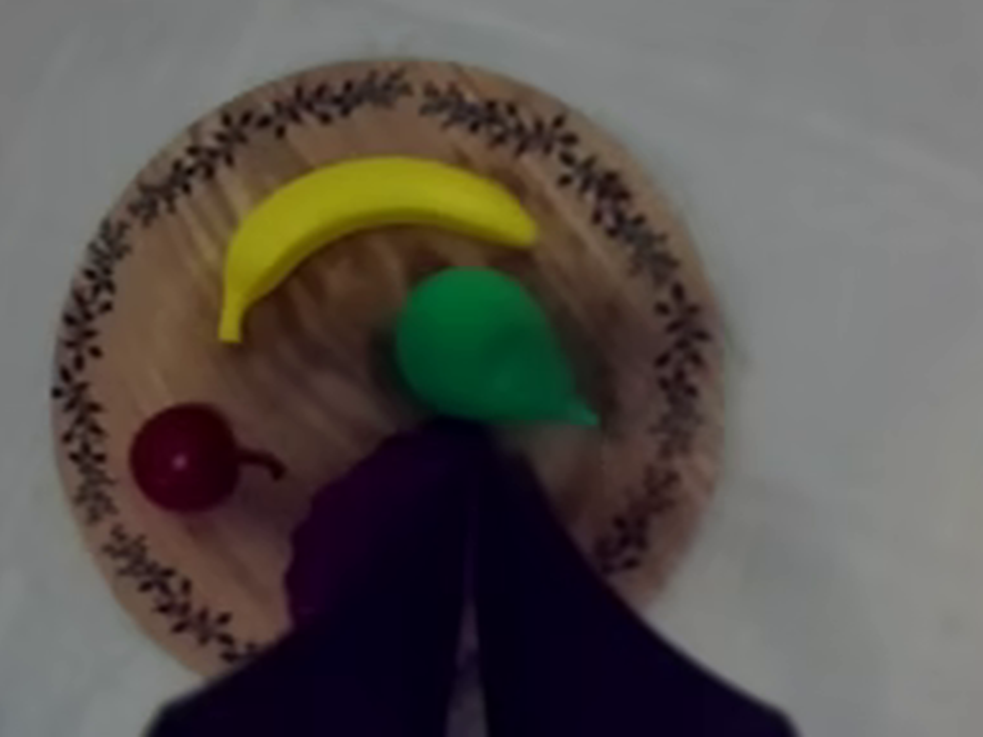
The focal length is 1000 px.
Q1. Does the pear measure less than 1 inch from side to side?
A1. no

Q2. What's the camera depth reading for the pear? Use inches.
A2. 14.9

